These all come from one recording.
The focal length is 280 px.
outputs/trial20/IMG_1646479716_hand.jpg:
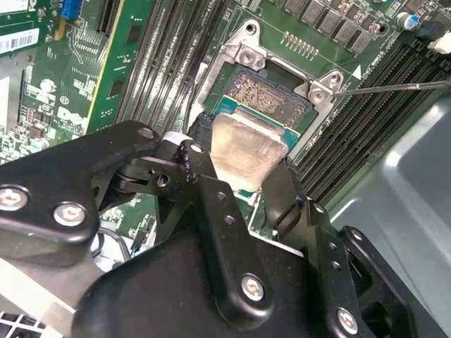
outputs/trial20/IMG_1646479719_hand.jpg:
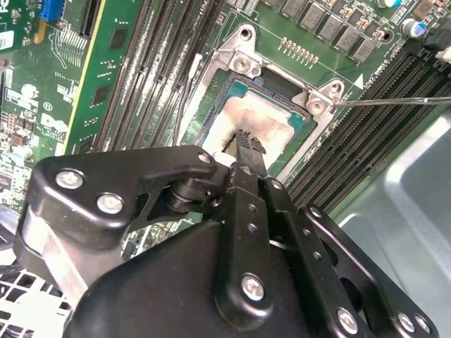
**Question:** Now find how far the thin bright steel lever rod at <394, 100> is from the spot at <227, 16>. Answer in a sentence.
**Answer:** The distance of the spot at <227, 16> from the thin bright steel lever rod at <394, 100> is about 8.4cm.

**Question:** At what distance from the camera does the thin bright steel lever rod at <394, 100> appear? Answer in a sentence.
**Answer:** In camera coordinates, the thin bright steel lever rod at <394, 100> has a depth of 11.5cm.

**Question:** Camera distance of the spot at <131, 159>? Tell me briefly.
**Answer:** Measured from the camera, the spot at <131, 159> is 8.8cm away.

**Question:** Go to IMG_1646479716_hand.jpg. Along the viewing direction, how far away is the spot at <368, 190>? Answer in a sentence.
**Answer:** In camera coordinates, the spot at <368, 190> has a depth of 19.1cm.

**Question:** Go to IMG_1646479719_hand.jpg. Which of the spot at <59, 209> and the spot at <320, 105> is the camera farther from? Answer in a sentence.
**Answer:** Between the spot at <59, 209> and the spot at <320, 105>, the one lying at greater depth is the spot at <320, 105>.

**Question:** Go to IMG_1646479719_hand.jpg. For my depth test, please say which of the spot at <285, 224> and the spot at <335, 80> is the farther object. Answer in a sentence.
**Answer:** As for the spot at <285, 224> and the spot at <335, 80>, the farther away is the spot at <335, 80>.

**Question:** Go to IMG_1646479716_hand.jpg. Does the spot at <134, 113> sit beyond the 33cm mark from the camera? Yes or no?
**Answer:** no

